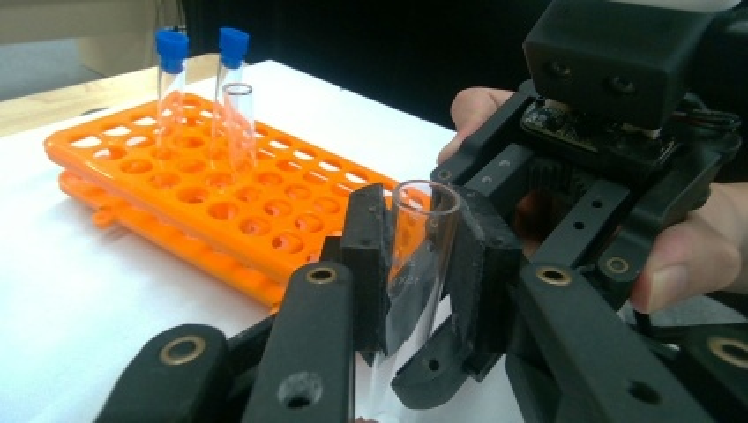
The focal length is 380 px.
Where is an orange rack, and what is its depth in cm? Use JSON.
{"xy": [246, 224], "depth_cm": 22.2}
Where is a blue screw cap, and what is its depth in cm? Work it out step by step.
Position in the image: (235, 39)
Edge pixels: (229, 68), (235, 31)
Size in pixels = sqrt((235 - 229)^2 + (68 - 31)^2) = 37 px
Actual size: about 2.1 cm
Distance = focal length * actual size / size in pixels = 380 * 2.1 / 37 = 21.6 cm
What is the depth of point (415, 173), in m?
0.399
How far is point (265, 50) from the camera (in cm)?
133.5
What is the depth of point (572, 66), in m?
0.114
